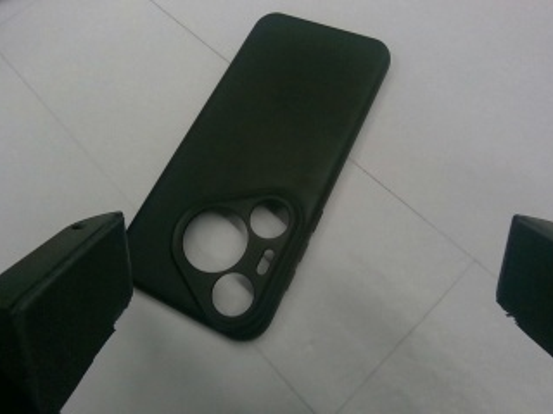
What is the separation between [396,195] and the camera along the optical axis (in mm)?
176

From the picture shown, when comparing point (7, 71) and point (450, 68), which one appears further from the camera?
point (7, 71)

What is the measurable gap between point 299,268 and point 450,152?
92 millimetres

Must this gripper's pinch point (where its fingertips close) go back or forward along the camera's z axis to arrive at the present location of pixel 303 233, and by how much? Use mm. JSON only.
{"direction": "forward", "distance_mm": 53}

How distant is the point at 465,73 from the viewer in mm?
196

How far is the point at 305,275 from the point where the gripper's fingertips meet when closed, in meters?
0.06

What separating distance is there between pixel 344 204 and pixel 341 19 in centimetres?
11.5

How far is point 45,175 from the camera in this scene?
0.656 feet

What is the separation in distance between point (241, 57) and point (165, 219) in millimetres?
98

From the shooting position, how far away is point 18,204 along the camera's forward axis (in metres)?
0.20

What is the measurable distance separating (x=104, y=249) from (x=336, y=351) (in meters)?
0.11

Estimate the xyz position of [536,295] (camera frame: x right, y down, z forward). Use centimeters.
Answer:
(5.7, 2.0, 8.2)

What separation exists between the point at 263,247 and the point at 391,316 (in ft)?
0.20

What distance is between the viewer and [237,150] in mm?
182

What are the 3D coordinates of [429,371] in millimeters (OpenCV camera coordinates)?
(61, 66, 149)

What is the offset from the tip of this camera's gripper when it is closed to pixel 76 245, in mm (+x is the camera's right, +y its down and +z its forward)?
(-48, 1, -39)

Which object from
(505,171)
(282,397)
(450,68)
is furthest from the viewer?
(450,68)

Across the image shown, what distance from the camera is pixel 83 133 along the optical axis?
207 mm

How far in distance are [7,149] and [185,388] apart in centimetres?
16.5

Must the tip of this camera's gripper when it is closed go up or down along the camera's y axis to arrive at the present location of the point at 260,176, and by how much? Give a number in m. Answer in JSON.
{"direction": "up", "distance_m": 0.021}

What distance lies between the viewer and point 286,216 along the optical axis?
6.81 inches

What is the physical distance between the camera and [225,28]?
22.4cm

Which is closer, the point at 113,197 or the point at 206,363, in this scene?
the point at 206,363

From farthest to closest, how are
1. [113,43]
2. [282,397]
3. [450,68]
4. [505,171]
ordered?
1. [113,43]
2. [450,68]
3. [505,171]
4. [282,397]

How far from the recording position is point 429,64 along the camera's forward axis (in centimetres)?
20.0

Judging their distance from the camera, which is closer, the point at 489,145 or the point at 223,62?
the point at 489,145

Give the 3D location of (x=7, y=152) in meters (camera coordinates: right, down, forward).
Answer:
(-0.149, -0.030, 0.208)
